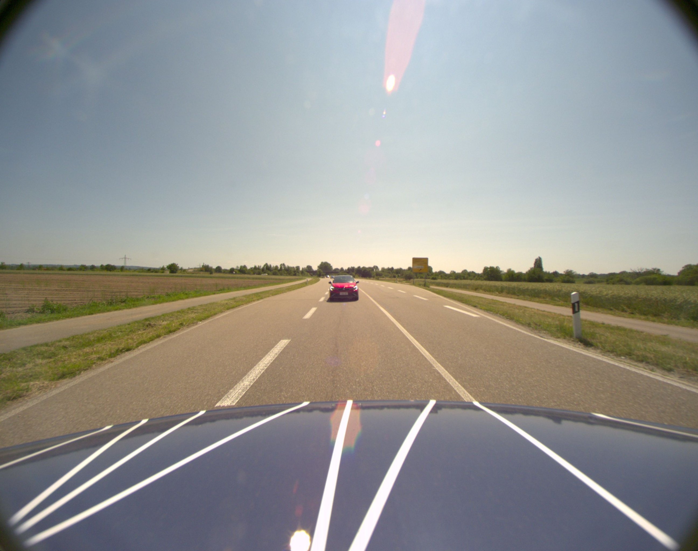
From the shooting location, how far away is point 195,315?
11153 millimetres

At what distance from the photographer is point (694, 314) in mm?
10493

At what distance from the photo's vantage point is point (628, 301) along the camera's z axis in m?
13.6

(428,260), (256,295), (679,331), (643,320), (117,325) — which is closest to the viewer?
(117,325)

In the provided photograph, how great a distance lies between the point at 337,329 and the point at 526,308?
13.1 metres

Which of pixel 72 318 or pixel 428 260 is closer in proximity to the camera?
pixel 72 318

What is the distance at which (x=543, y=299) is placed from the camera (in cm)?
2049

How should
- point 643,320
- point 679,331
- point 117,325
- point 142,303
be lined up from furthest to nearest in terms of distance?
point 142,303 → point 643,320 → point 679,331 → point 117,325

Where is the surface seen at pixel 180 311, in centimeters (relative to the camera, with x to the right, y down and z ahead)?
(-836, 164, 1202)

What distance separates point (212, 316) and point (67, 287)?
3697 cm

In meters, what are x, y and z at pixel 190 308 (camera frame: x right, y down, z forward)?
(-8.71, 1.62, 13.34)

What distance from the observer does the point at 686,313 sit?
10.7 metres

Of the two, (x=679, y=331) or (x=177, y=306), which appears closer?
(x=679, y=331)

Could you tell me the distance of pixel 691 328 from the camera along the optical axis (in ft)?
31.3

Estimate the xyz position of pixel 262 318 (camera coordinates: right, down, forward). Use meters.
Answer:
(-3.60, 1.64, 10.00)

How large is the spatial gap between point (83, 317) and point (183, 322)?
4.60m

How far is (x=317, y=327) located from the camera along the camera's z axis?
7.99 metres

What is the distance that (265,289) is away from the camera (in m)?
29.8

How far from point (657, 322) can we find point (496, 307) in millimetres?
6107

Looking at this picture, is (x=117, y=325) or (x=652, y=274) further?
(x=652, y=274)

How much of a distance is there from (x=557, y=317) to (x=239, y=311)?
15106 millimetres

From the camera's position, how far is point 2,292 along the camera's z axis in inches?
934

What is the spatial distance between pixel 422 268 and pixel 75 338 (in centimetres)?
3644
